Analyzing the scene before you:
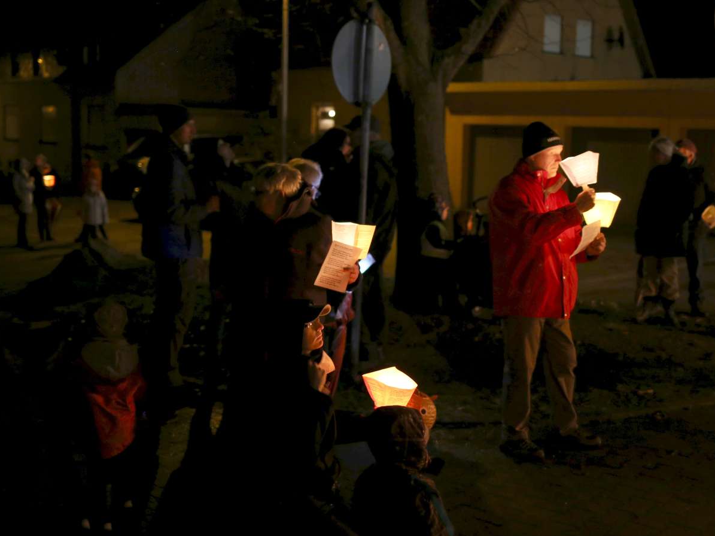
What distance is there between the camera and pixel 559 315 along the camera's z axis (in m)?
5.52

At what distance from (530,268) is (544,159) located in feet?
2.15

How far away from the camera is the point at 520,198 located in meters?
5.32

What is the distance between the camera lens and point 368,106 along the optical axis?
23.0 feet

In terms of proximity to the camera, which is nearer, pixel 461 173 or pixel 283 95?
pixel 283 95

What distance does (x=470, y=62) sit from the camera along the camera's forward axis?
74.3ft

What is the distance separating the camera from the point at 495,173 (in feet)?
75.1

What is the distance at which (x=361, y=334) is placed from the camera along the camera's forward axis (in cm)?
791

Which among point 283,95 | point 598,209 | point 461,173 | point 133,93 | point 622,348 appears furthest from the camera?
point 133,93

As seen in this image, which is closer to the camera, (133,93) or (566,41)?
(566,41)

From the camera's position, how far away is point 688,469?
18.4ft

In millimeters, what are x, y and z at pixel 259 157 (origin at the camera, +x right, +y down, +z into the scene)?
(-2865, -3264, 26768)

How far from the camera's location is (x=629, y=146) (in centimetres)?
2034

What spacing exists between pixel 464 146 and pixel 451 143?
0.37m

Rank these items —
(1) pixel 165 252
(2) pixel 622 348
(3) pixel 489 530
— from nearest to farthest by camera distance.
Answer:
(3) pixel 489 530, (1) pixel 165 252, (2) pixel 622 348

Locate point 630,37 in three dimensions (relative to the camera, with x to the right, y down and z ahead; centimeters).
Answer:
(828, -698, 2737)

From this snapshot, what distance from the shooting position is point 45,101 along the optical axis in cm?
3450

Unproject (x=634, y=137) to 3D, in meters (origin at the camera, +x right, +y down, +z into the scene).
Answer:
(6.18, -2.90, 20.22)

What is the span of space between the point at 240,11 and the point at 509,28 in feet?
32.7

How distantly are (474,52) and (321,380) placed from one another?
65.2 ft

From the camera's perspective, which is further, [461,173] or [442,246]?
[461,173]

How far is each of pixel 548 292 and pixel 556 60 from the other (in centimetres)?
2093

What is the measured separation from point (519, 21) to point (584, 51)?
3.92 metres
